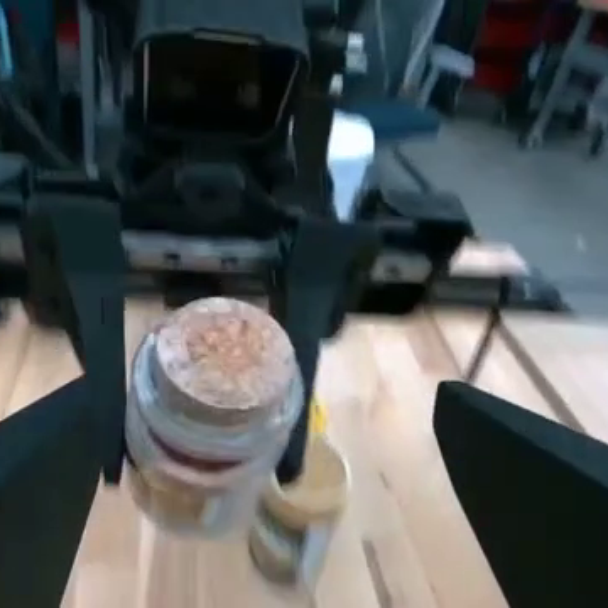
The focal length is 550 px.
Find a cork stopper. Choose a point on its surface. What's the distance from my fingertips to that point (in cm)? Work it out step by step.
Where the fingertips would meet: pixel (276, 400), depth ≈ 10.9 cm
Cork stopper: pixel (223, 348), depth ≈ 11.9 cm
Forward = object depth − fingertip depth = 11.9 − 10.9 = 1.0 cm
Right of the fingertips ≈ -1.0 cm
Down from the fingertips ≈ -1.0 cm
Straight-line distance = √(forward² + right² + down²) = √(1.0² + (-1.0)² + (-1.0)²) = 1.7 cm
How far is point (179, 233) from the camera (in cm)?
18.9
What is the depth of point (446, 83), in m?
4.045
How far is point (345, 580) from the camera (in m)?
0.417
